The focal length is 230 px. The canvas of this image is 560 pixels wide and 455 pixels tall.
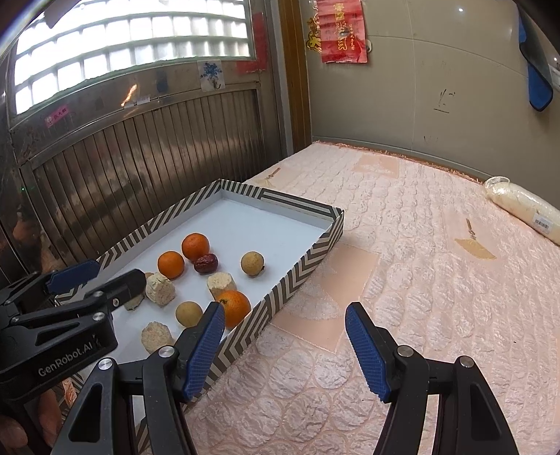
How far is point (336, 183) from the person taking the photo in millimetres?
405

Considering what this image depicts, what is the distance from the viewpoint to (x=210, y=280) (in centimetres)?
21.0

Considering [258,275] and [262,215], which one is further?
[262,215]

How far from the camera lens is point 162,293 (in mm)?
196

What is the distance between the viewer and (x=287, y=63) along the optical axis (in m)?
0.60

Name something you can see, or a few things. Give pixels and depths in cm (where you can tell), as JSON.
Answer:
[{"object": "pink quilted bedspread", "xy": [408, 281], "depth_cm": 20.3}, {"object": "plastic-wrapped white radish", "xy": [528, 210]}]

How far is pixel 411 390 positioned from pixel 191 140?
1.791 ft

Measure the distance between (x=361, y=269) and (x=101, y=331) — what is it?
0.753 feet

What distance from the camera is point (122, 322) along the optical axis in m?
0.18

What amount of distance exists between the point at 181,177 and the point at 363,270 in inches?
16.87

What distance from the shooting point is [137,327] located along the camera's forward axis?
18.0 centimetres

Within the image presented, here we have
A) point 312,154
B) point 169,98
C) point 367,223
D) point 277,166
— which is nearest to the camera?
point 367,223

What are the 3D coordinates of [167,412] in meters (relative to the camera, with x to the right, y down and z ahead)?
(-0.031, 0.048, 0.039)

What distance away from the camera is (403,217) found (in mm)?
301

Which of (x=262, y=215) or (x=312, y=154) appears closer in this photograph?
(x=262, y=215)

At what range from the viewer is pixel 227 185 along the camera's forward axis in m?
0.36

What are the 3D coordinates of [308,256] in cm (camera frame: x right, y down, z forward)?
(2.6, 2.6, 20.2)

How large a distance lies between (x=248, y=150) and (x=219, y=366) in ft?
1.96
